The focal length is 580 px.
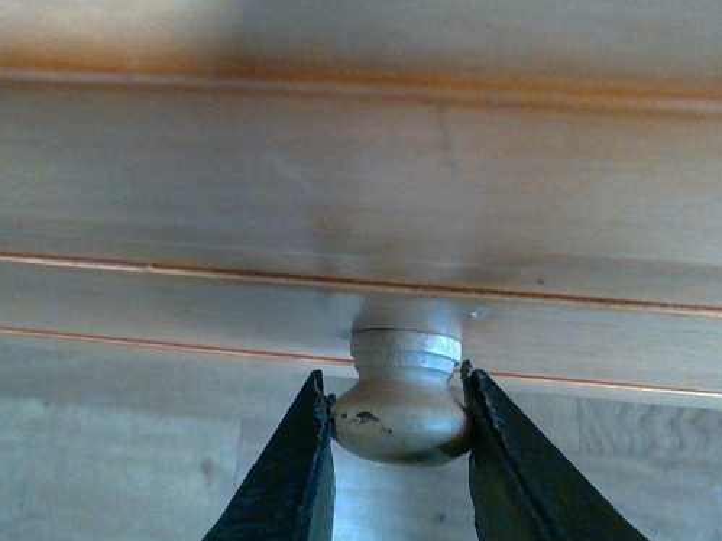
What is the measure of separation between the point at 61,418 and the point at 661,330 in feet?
1.436

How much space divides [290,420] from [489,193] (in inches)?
1.71

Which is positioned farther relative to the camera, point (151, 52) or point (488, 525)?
point (488, 525)

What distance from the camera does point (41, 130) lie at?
5.9cm

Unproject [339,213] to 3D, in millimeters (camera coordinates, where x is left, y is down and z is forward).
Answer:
(3, -7, 67)

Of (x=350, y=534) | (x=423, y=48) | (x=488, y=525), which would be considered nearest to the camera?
(x=423, y=48)

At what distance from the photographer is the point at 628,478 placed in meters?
0.398

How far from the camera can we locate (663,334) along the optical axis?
0.298 ft

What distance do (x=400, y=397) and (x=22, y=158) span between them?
0.058 meters

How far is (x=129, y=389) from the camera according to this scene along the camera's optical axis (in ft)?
1.392

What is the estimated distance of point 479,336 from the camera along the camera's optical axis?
0.325 ft

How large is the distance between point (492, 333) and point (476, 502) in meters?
0.029

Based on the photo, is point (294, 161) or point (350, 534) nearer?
point (294, 161)

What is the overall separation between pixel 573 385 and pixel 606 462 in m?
0.314

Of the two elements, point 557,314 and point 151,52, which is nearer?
point 151,52

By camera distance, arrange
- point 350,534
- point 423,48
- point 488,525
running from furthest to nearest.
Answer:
point 350,534
point 488,525
point 423,48

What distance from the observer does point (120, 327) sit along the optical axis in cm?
11.3

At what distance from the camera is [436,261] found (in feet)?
0.245

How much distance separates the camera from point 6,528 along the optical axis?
0.399m

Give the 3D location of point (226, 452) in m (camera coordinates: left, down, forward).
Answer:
(0.097, 0.130, 0.410)

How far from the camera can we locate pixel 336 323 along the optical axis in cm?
9.8

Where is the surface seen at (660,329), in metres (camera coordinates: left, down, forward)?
(-0.045, 0.009, 0.088)
